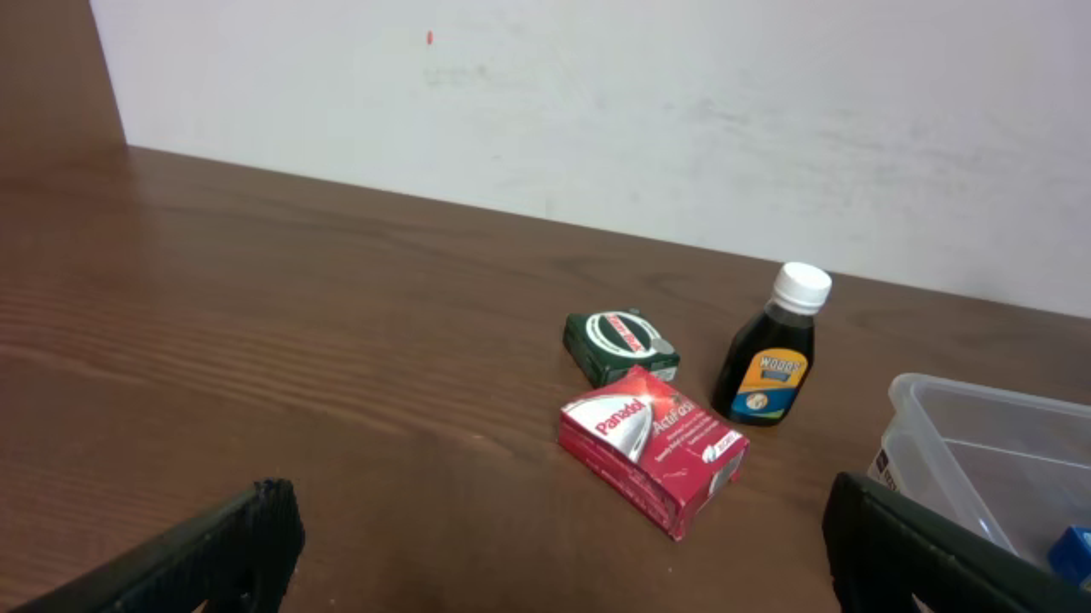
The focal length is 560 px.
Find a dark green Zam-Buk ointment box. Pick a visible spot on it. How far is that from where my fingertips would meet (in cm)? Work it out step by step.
Where the fingertips would meet: at (545, 503), depth ≈ 9.5 cm
Dark green Zam-Buk ointment box: at (616, 343), depth ≈ 38.7 cm
Forward = object depth - fingertip depth = 38.7 - 9.5 = 29.2 cm
Right of the fingertips ≈ 4.7 cm
Down from the fingertips ≈ -0.9 cm
Total distance = √(forward² + right² + down²) = √(29.2² + 4.7² + (-0.9)²) = 29.6 cm
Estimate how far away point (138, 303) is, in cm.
39.1
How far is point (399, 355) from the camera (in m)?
0.386
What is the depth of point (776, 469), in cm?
34.2
